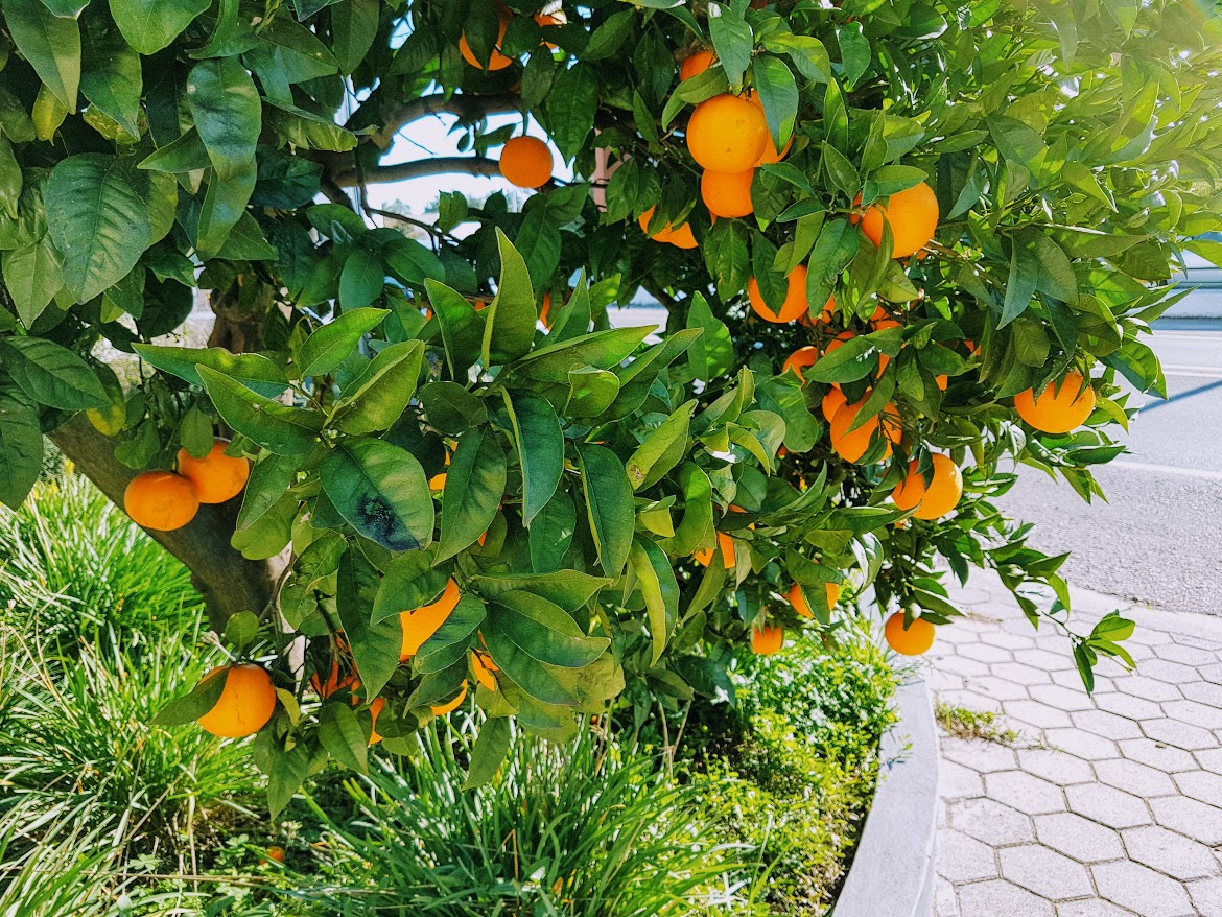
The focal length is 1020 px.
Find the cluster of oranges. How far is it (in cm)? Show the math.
Location: (185, 488)
Opposite edges: (127, 514), (249, 463)
Span in the image = sqrt((249 - 127)^2 + (514 - 463)^2) = 132 px
Real span ≈ 14.5 cm
Distance = focal length * real span / span in the image = 1020 * 14.5 / 132 = 112.0 cm
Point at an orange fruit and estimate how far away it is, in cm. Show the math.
Location: (1057, 405)
Opposite edges: (1018, 415), (1094, 395)
Span in the image = sqrt((1094 - 1018)^2 + (415 - 395)^2) = 79 px
Real span ≈ 7.3 cm
Distance = focal length * real span / span in the image = 1020 * 7.3 / 79 = 94.3 cm
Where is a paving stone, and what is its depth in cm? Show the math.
Location: (1044, 872)
Opposite edges: (997, 856), (1093, 889)
Span in the image = sqrt((1093 - 997)^2 + (889 - 856)^2) = 102 px
Real span ≈ 19.8 cm
Distance = focal length * real span / span in the image = 1020 * 19.8 / 102 = 198.0 cm
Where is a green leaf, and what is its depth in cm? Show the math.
Location: (217, 362)
Opposite edges: (134, 349), (287, 380)
Span in the image = sqrt((287 - 134)^2 + (380 - 349)^2) = 156 px
Real span ≈ 10.2 cm
Distance = focal length * real span / span in the image = 1020 * 10.2 / 156 = 66.7 cm
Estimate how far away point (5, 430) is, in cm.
88.6
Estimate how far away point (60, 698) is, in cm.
193.4
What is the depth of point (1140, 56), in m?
0.829
